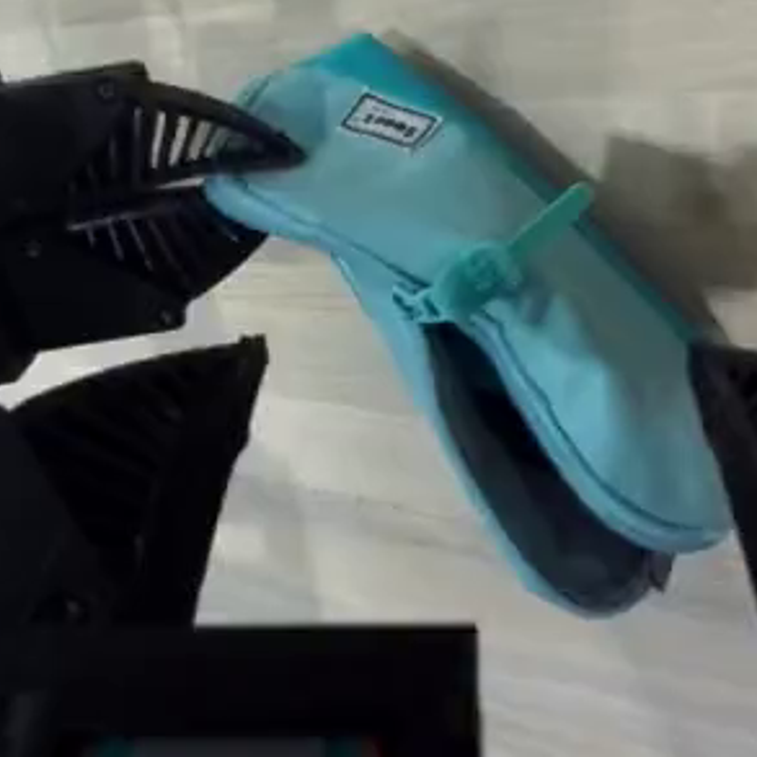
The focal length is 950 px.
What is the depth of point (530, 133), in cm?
36.1
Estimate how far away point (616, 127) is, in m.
0.343
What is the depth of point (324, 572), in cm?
47.5
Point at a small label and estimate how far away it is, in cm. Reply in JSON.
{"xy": [388, 122], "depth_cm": 33.9}
